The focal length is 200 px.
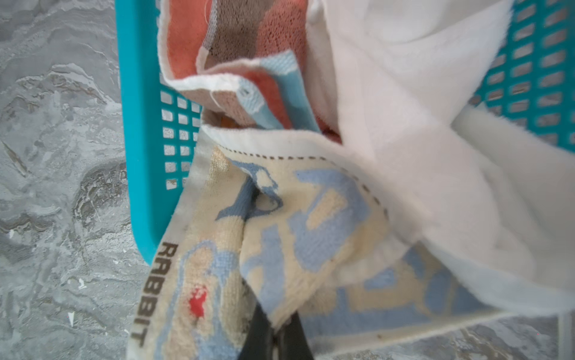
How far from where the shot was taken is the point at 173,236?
0.373 feet

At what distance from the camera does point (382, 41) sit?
0.446 ft

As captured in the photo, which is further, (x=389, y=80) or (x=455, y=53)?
(x=455, y=53)

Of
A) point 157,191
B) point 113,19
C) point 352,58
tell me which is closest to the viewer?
point 352,58

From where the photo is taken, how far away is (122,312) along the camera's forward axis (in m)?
0.252

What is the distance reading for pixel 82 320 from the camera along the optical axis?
0.859 feet

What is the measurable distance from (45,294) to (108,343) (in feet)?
0.351

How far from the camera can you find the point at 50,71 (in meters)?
0.241

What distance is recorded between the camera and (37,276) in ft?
0.875

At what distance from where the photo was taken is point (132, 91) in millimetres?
114

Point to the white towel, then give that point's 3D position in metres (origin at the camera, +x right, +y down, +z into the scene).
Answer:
(404, 109), at (0.068, -0.033, 0.105)

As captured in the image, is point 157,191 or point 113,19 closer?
point 157,191

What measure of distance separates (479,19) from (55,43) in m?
0.405

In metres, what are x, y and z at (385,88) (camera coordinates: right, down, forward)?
(0.058, -0.043, 0.105)

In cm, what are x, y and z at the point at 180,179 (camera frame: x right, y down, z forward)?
(-6.5, 0.2, 13.8)

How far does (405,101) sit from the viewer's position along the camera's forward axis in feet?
0.348

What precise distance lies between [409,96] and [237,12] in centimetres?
12.3
